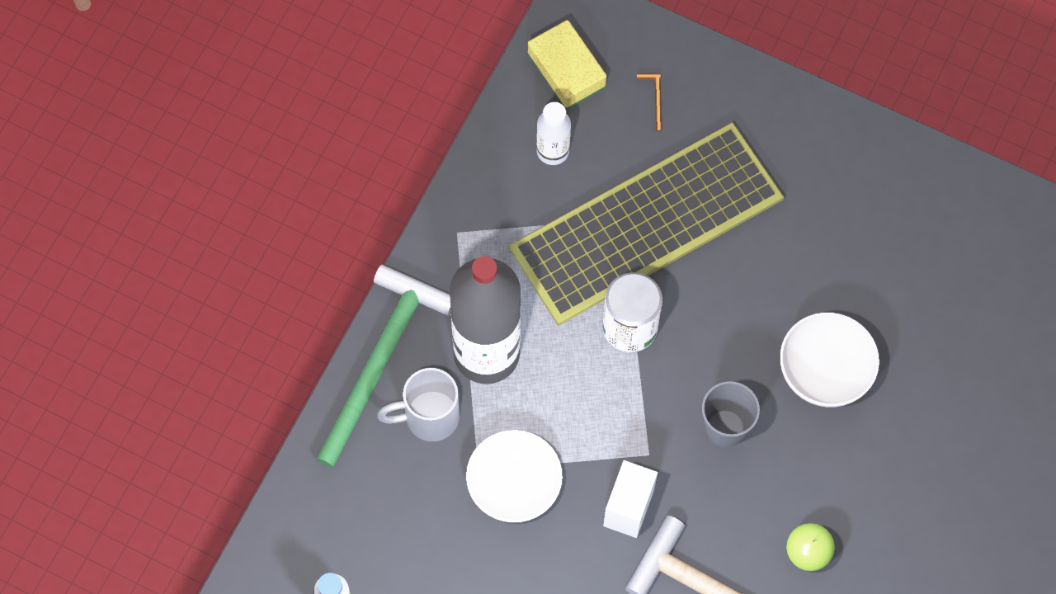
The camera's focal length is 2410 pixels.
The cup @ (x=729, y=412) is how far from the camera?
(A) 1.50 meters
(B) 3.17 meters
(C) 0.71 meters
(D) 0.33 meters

(B) 3.17 meters

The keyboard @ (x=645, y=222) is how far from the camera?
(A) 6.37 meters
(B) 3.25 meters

(B) 3.25 meters

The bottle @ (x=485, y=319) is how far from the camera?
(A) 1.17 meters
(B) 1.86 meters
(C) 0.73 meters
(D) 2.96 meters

(D) 2.96 meters

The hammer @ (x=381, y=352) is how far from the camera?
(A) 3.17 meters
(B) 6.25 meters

(A) 3.17 meters

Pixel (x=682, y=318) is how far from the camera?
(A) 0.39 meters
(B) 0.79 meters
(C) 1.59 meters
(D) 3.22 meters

(D) 3.22 meters

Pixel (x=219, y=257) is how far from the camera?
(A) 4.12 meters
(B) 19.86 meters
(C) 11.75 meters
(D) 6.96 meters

(A) 4.12 meters

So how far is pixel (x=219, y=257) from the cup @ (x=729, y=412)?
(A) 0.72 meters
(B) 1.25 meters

(B) 1.25 meters

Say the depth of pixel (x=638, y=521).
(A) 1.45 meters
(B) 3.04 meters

(B) 3.04 meters

